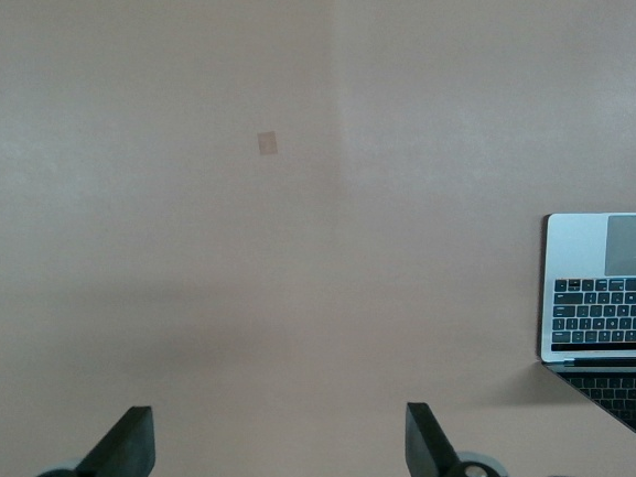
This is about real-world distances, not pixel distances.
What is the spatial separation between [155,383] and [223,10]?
1.708ft

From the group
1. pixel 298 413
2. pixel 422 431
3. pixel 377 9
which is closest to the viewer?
pixel 422 431

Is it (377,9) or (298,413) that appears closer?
(377,9)

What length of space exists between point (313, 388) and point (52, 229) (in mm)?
428

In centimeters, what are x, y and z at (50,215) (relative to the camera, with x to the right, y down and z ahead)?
(-37.0, -3.2, 57.9)

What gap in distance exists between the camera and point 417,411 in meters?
0.147

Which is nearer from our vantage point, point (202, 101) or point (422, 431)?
point (422, 431)

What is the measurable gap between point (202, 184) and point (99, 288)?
20.6 cm

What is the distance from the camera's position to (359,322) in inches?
23.59

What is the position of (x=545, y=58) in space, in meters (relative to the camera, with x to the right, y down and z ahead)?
(0.301, -0.238, 0.577)

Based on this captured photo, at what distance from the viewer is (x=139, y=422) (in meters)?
0.135

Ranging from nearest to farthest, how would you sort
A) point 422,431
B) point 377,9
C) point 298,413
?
point 422,431, point 377,9, point 298,413

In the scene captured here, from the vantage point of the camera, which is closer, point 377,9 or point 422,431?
point 422,431

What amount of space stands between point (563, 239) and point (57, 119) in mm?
708

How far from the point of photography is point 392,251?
0.593 m

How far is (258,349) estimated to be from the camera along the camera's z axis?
1.965 feet

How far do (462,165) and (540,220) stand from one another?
0.440ft

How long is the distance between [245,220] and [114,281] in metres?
0.204

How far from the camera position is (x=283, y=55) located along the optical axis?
56.9 cm

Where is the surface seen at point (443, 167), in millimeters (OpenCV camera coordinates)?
(170, -95, 585)

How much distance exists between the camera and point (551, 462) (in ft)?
2.038

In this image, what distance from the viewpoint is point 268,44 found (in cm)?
56.8

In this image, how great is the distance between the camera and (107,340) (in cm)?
59.4
